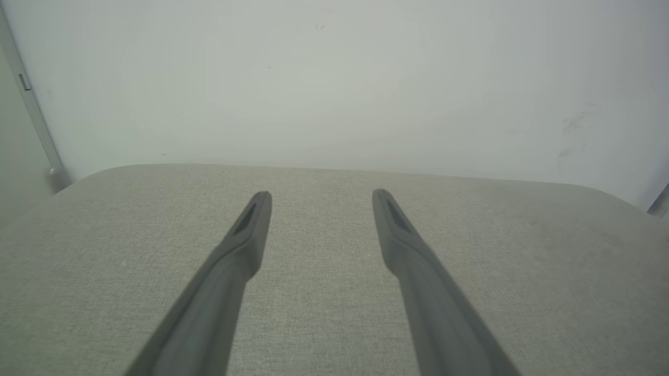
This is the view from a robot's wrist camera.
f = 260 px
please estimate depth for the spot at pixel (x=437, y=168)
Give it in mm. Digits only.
718
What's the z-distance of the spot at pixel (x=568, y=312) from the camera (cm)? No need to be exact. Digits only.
24
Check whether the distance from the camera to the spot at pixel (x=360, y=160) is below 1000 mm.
yes
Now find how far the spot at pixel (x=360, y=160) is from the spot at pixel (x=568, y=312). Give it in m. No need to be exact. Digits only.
0.51
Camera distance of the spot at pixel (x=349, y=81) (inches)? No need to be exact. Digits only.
23
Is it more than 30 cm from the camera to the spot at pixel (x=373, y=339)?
no
